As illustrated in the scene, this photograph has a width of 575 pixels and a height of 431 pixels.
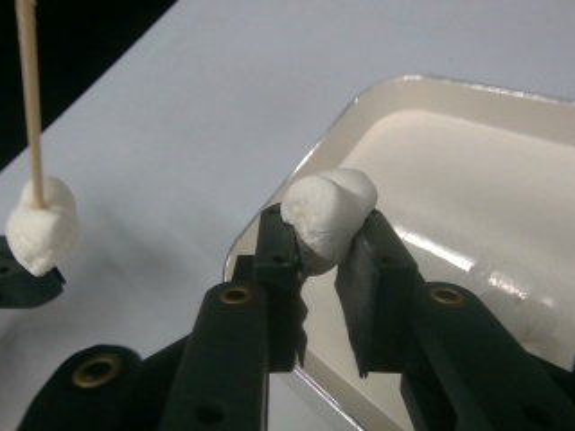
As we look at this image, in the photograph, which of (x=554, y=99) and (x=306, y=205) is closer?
(x=306, y=205)

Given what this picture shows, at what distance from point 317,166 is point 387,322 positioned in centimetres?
13.5

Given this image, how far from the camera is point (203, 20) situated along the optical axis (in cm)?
39.3

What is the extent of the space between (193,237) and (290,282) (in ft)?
0.538

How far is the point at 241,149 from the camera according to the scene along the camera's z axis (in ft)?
0.839

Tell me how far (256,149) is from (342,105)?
0.198 ft

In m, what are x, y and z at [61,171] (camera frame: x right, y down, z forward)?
(-0.203, -0.040, 0.345)

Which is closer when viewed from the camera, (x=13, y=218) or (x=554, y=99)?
(x=13, y=218)

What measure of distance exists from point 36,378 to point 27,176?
0.222m

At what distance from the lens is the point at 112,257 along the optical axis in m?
0.251

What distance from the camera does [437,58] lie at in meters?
0.229

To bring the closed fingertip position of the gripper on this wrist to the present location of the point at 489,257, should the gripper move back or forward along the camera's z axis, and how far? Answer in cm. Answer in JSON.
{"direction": "forward", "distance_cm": 4.2}

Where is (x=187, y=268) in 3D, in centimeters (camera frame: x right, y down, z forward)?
(-5.6, 3.0, 21.9)

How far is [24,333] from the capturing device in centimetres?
24.7

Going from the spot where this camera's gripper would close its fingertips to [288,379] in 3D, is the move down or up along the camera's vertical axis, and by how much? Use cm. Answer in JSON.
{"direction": "down", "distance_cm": 6.2}

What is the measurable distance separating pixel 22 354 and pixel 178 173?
0.149 metres

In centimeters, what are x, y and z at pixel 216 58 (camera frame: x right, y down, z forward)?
(-6.2, -13.7, 33.9)

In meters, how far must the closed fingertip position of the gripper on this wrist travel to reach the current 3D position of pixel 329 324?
0.068

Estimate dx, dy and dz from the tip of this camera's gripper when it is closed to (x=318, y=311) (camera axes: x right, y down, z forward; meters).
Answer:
(0.007, 0.036, 0.059)

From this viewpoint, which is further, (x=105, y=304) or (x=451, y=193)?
(x=105, y=304)

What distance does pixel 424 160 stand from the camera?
191 millimetres

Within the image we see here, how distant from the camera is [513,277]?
14.7 cm

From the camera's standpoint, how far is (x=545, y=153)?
168mm

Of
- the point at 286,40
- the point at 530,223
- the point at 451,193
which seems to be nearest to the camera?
the point at 530,223

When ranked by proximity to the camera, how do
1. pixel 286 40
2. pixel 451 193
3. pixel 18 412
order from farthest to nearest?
1. pixel 286 40
2. pixel 18 412
3. pixel 451 193

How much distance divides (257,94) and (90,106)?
211mm

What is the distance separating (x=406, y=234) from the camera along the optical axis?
17.4cm
